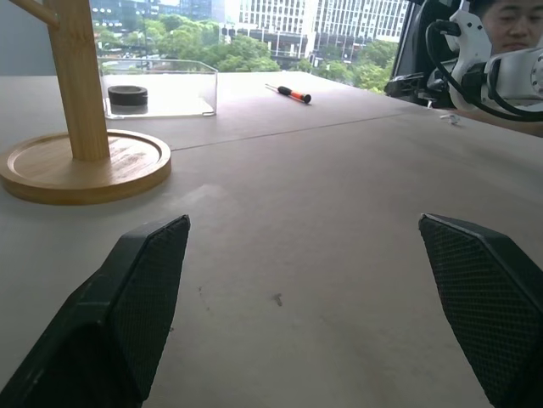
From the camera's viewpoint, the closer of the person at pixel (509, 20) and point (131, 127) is point (131, 127).
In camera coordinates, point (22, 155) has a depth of 11.0 inches.
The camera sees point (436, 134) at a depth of 19.5 inches.
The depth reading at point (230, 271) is 7.7 inches.
